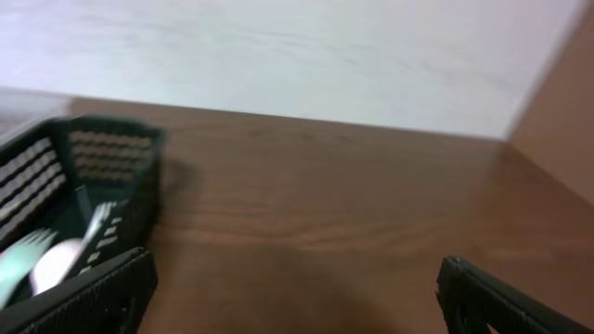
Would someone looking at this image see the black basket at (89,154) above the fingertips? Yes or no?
Yes
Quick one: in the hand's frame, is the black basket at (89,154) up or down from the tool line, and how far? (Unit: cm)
Down 5.6 cm
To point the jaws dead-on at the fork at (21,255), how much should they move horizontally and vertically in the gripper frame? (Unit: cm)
Left 22.9 cm; down 10.2 cm
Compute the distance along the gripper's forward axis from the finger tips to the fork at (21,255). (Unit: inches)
4.8 in
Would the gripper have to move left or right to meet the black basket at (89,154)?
Left
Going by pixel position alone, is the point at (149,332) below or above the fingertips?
Below
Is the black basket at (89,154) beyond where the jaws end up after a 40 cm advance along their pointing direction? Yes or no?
No
